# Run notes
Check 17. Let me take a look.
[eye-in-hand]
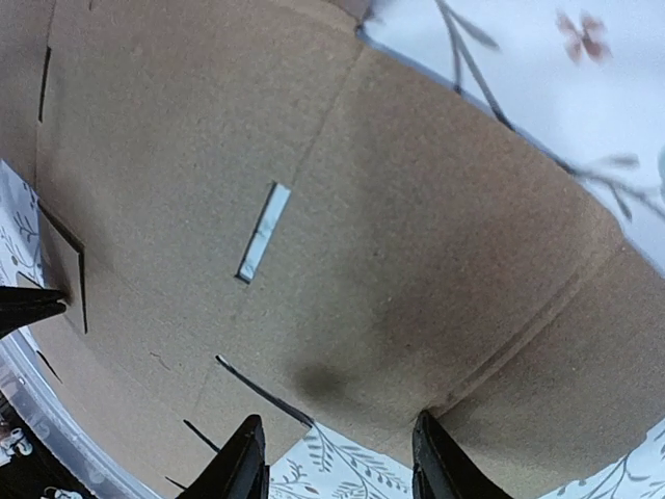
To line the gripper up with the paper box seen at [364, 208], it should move one centimetre to the right and six centimetres up.
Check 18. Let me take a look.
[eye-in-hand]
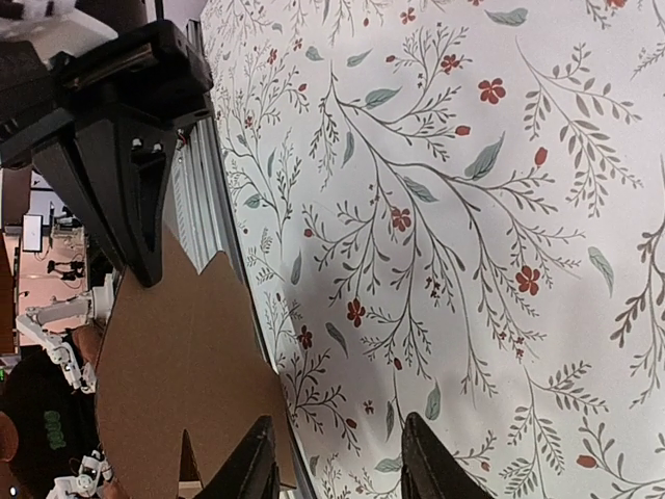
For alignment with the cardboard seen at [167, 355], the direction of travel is left.
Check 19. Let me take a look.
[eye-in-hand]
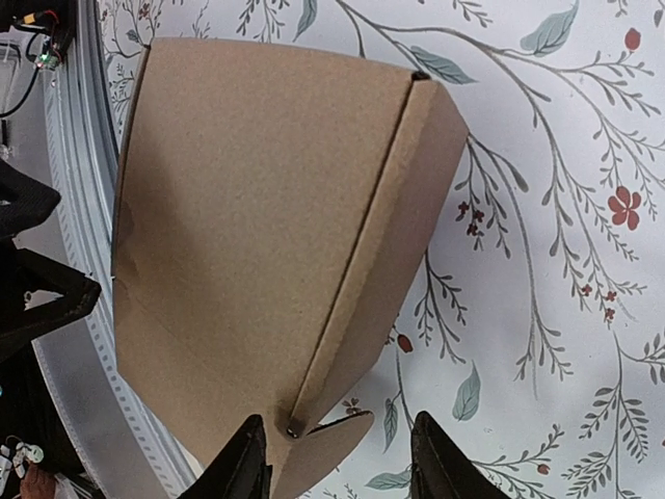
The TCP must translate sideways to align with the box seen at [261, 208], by two centimetres to the left.
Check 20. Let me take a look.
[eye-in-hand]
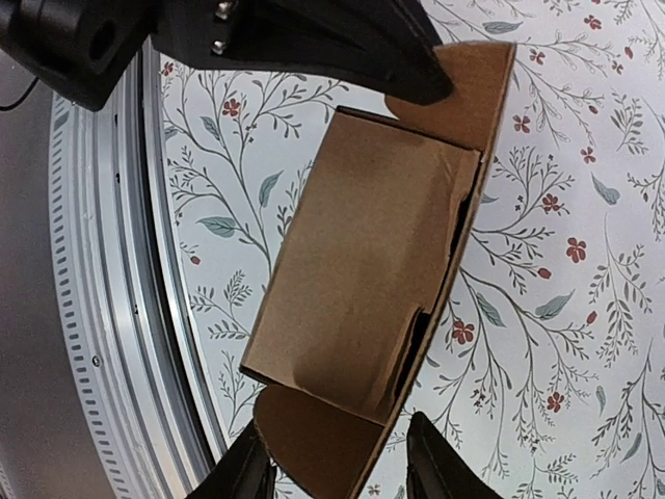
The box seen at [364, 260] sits six centimetres from the gripper's fingertips.
